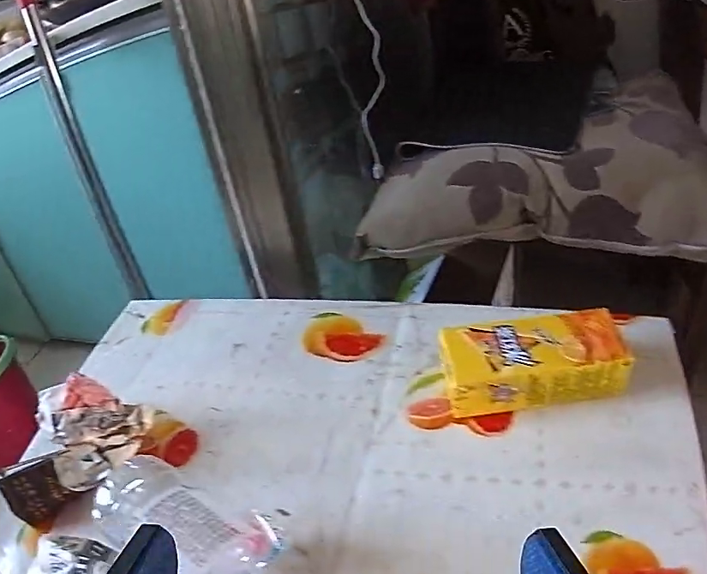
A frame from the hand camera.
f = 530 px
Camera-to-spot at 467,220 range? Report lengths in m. about 0.633 m
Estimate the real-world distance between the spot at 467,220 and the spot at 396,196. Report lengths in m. about 0.104 m
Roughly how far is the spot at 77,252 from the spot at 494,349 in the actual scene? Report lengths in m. about 0.952 m
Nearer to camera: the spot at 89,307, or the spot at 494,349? the spot at 494,349
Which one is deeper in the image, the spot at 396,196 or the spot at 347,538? the spot at 396,196
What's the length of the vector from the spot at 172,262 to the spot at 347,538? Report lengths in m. about 0.749 m
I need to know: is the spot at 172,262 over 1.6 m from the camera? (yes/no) no
